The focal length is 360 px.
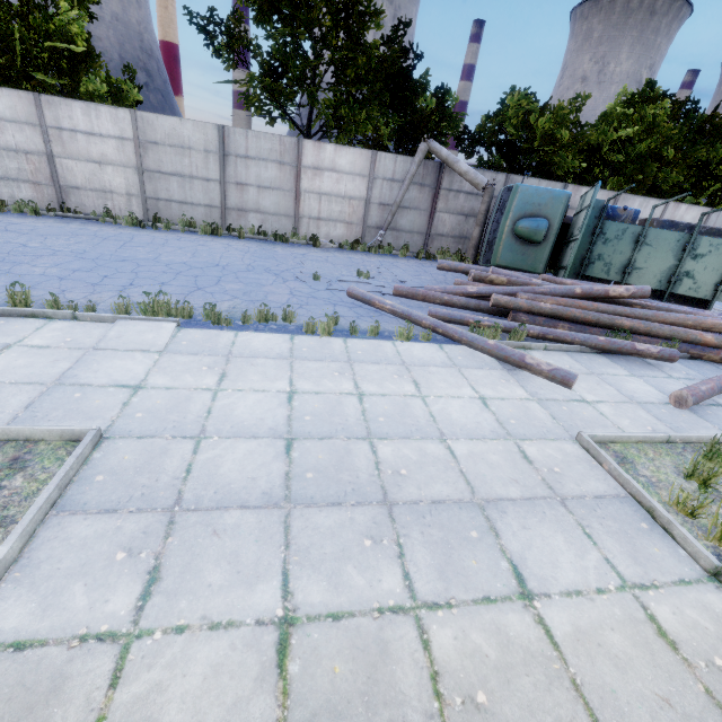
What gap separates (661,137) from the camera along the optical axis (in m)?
19.6

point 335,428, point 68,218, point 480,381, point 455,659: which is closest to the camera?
point 455,659

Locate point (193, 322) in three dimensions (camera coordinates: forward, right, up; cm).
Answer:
(682, -317, 74)

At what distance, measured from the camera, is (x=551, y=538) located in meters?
3.57

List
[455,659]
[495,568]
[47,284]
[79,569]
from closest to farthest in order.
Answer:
[455,659]
[79,569]
[495,568]
[47,284]

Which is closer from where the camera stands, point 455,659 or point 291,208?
point 455,659

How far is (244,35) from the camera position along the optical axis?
579 inches

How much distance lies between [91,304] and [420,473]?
22.6ft

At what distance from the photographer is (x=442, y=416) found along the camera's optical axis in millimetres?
5184

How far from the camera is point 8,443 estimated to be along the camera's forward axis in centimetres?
368

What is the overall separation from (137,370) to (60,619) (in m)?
3.36

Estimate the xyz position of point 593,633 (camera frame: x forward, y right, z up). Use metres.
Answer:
(2.83, 1.83, -2.14)

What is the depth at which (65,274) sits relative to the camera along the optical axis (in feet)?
26.5

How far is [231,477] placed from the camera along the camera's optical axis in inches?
145

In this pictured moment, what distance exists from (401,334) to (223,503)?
4856mm

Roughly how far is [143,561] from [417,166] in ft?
51.1

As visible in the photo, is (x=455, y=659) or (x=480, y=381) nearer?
(x=455, y=659)

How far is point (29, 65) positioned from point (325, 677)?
19.4 meters

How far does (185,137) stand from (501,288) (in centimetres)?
1245

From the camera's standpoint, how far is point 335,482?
12.6 ft

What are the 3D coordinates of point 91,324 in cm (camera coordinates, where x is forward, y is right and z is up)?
(618, -461, 63)

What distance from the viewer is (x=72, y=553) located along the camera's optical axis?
282 cm

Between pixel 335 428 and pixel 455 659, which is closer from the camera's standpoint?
pixel 455 659
